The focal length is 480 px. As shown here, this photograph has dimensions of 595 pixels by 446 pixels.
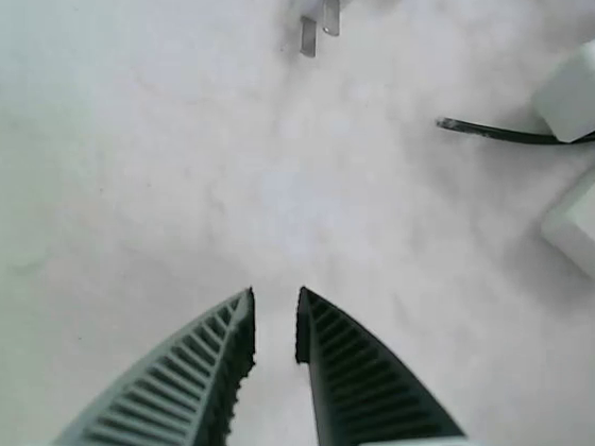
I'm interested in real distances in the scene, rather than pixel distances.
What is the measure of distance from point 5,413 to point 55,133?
0.103m

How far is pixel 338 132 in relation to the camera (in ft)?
0.542

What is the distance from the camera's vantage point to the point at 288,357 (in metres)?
0.161

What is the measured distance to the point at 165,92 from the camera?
0.172 m

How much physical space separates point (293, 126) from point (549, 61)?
0.281 ft

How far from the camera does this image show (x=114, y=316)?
168 mm

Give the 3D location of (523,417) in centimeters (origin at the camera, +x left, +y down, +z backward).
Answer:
(-7.1, 6.1, -15.2)

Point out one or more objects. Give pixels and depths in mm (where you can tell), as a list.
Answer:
- loose plug (319, 1): 161 mm
- black cord (515, 133)

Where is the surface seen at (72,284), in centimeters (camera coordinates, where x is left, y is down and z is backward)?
(8.1, 2.2, -17.1)

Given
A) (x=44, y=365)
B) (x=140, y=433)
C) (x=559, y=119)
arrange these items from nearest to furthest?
(x=140, y=433) → (x=559, y=119) → (x=44, y=365)

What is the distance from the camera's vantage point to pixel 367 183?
0.163m

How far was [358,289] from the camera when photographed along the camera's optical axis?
0.527 ft

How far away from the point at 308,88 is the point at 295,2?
0.098ft

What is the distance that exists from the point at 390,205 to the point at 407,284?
0.087 feet

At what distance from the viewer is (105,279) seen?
17.0cm

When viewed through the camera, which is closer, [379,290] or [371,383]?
[371,383]

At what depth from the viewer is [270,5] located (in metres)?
0.170
